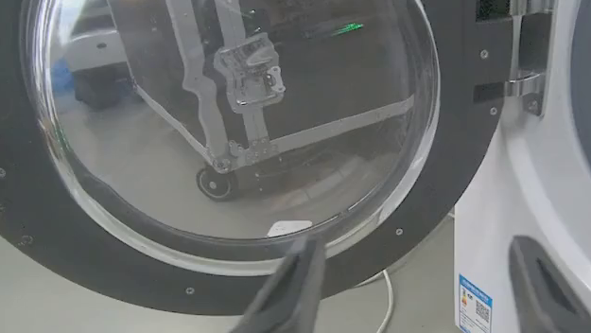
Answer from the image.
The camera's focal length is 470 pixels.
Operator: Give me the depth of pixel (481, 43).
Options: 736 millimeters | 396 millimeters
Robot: 396 millimeters
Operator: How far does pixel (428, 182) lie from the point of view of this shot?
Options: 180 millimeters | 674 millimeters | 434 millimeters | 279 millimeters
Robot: 434 millimeters
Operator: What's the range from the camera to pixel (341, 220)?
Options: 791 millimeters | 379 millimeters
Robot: 379 millimeters
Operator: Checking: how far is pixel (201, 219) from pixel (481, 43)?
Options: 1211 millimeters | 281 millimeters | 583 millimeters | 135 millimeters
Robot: 281 millimeters
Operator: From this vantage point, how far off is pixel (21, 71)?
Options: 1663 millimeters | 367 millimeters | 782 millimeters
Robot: 367 millimeters
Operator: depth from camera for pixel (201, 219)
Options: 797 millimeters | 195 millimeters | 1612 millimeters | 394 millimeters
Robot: 394 millimeters
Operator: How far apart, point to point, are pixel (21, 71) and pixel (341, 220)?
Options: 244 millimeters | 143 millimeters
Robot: 244 millimeters
